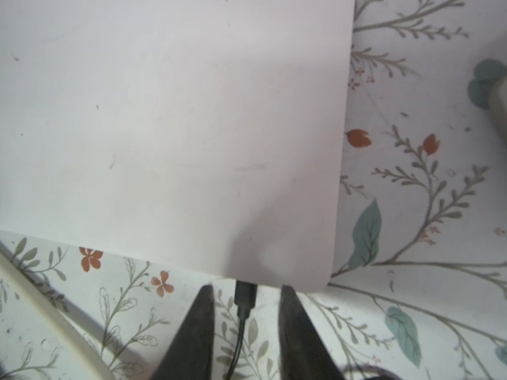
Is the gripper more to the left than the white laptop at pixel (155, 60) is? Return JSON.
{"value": false}

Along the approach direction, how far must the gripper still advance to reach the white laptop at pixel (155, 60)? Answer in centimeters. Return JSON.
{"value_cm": 5.7}

